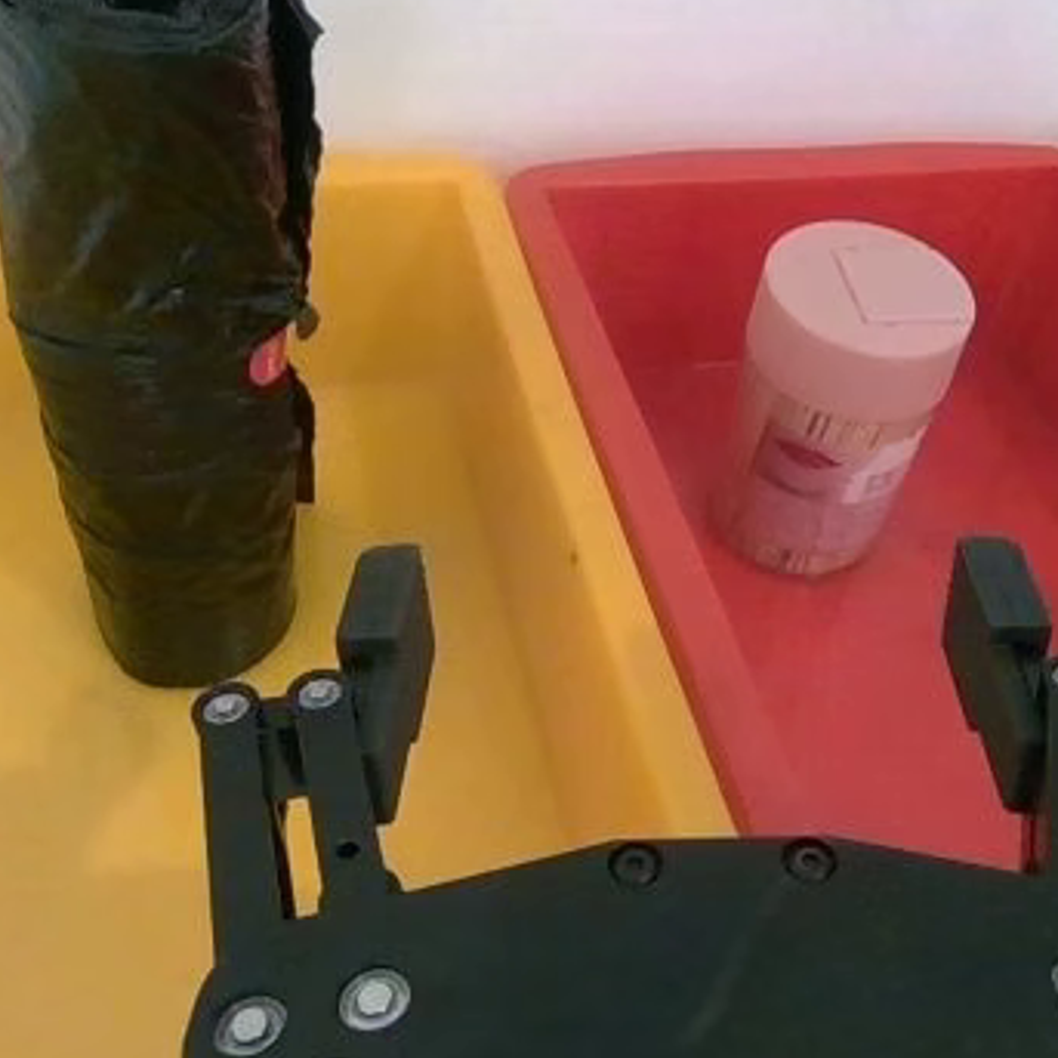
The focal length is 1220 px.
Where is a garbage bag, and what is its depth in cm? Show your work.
Pixel: (149, 260)
Opposite edges: (9, 293), (309, 257)
Size in the image = √((309 - 9)² + (293 - 257)²) = 302 px
Real size ≈ 4.9 cm
Distance = focal length · real size / size in the image = 1220 · 4.9 / 302 = 19.8 cm
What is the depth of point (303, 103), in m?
0.21
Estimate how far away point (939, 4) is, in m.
0.34
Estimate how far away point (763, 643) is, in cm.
32.5
